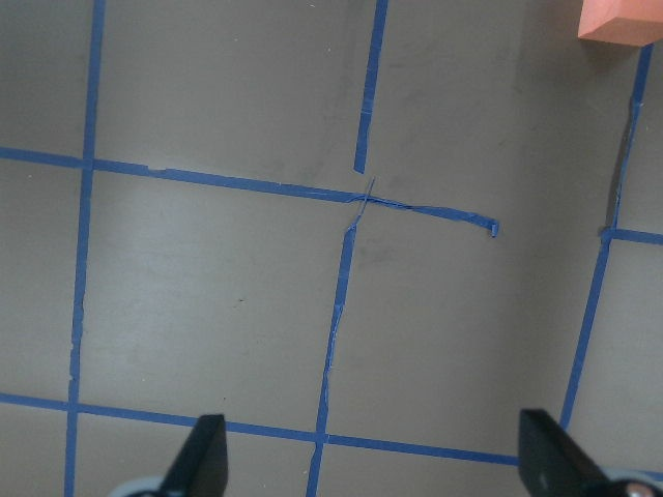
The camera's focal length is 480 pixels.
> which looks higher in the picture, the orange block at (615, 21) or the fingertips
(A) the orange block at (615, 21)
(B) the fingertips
A
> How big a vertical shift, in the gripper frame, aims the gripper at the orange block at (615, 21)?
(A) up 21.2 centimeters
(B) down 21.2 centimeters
A
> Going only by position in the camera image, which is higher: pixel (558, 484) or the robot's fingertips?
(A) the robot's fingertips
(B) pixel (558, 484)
A
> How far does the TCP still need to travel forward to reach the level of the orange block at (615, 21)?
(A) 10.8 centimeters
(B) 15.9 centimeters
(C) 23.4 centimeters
C
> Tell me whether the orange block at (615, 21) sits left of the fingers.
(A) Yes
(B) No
B
